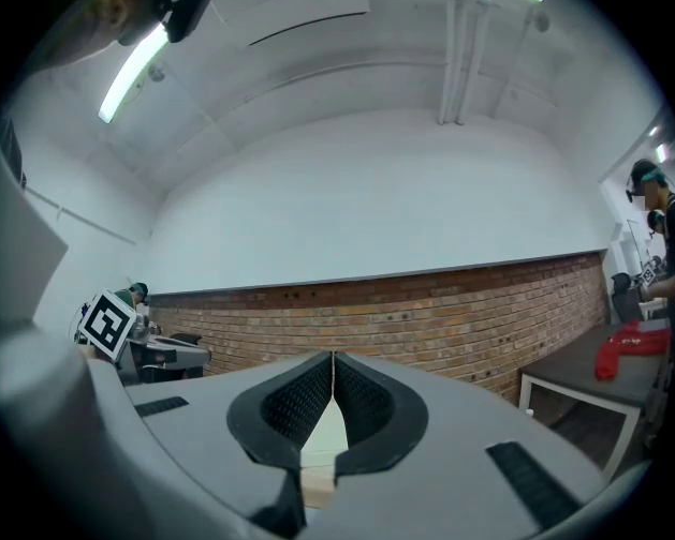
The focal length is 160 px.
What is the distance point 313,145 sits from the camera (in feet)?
3.899

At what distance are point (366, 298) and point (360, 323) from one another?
14.9 centimetres

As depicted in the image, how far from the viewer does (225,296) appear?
1153 mm

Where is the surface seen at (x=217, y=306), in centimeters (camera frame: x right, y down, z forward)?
(-99.1, 30.4, 114.8)

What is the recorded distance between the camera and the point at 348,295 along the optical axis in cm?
96.9

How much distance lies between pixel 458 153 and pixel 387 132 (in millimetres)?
591

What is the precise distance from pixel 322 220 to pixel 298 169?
0.544 m

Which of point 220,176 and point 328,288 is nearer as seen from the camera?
point 328,288

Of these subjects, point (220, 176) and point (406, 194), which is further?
point (220, 176)

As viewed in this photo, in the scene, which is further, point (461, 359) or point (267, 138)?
point (267, 138)

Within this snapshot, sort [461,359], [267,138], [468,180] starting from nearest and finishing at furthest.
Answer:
[461,359]
[468,180]
[267,138]

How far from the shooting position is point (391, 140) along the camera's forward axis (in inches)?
41.34

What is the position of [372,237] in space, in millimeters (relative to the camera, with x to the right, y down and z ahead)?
(195, -181, 877)

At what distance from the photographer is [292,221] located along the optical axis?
101.1cm

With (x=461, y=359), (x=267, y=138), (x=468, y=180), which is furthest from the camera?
(x=267, y=138)

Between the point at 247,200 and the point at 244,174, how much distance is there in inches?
15.47

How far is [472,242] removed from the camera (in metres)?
0.756

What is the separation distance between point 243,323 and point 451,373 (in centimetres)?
140.1

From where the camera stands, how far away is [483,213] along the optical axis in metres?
0.778

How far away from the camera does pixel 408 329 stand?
848 millimetres

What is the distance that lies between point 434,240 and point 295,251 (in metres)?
0.791

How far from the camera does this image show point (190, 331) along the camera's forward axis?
3.789 ft

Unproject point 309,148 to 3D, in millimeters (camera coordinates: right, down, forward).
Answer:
(-236, -1035, 1186)
